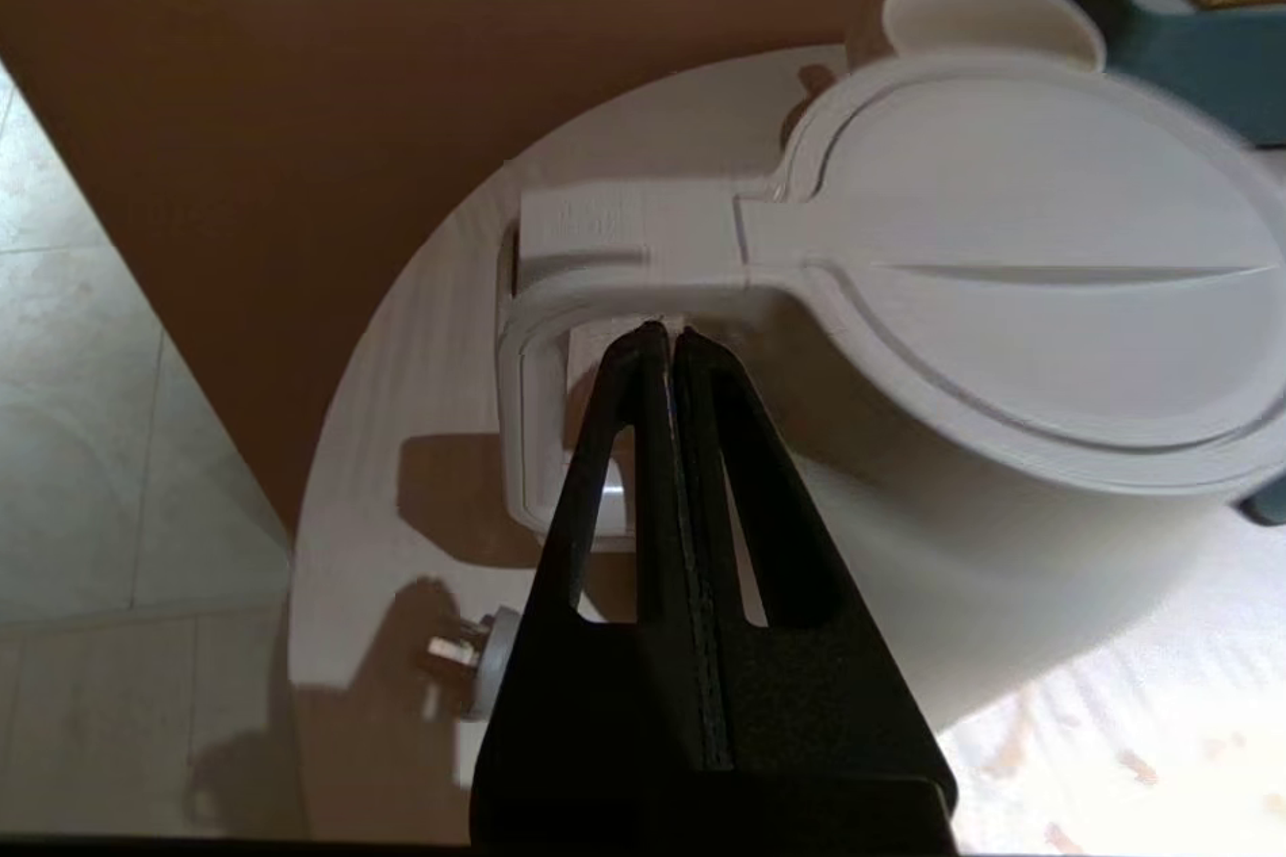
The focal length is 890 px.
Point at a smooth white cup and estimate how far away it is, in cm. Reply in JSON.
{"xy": [953, 6], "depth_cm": 41.3}
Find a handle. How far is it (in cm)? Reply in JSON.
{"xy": [623, 247], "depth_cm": 17.8}
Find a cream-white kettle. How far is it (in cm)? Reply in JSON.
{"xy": [1038, 308], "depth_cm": 17.6}
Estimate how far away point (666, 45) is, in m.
0.534
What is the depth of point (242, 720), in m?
1.059
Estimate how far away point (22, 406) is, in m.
1.249
